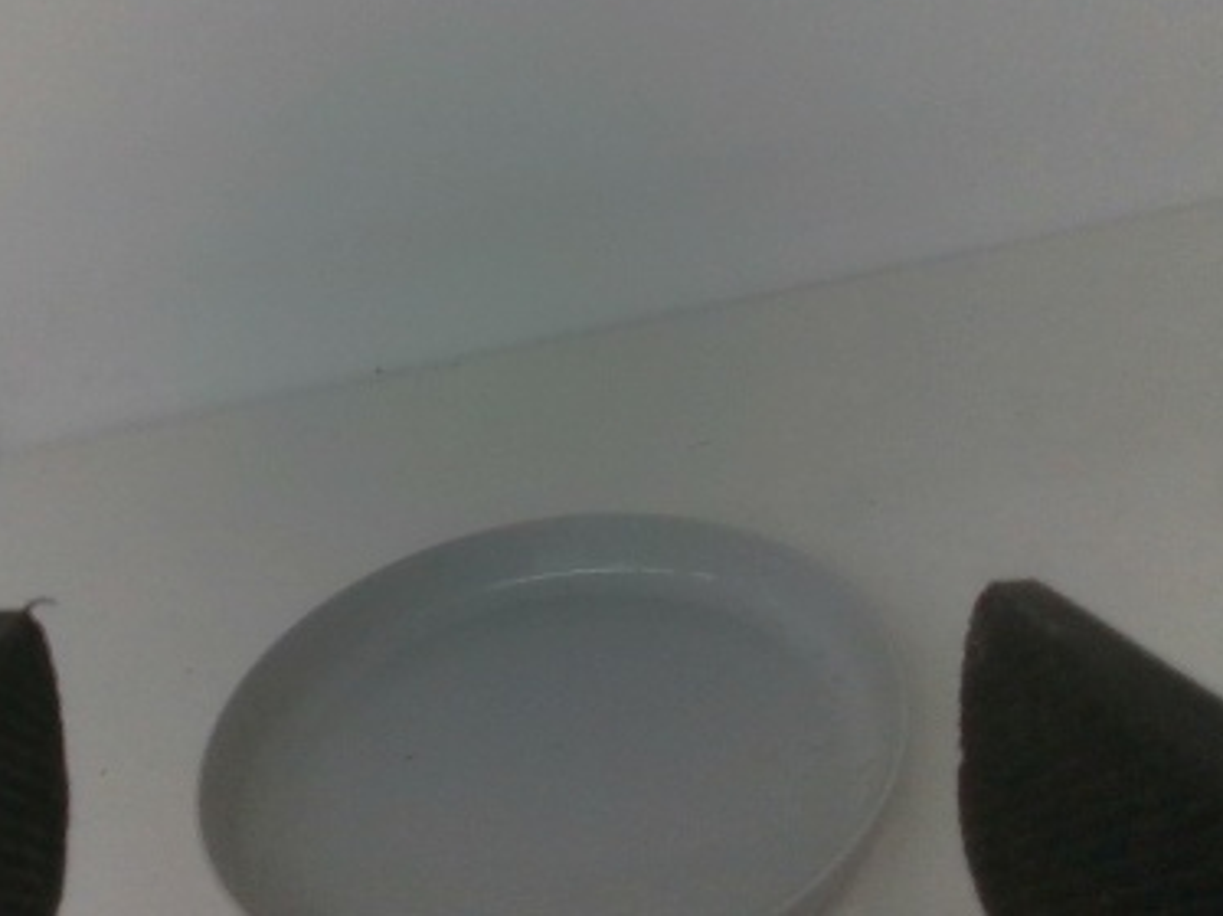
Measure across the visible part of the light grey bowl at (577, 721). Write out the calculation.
Actual size ~ 18.9 cm
Edges: (223, 716), (904, 716)
Size in pixels = 904 - 223 = 681 px
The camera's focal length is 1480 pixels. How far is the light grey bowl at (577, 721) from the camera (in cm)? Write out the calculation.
Distance from the camera = focal length * actual size / size in pixels = 1480 * 18.9 / 681 = 41.1 cm
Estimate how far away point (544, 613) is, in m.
0.466
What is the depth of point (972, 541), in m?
0.457
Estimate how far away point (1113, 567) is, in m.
0.432
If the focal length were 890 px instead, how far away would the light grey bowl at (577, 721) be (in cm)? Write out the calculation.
Distance from the camera = focal length * actual size / size in pixels = 890 * 18.9 / 681 = 24.7 cm
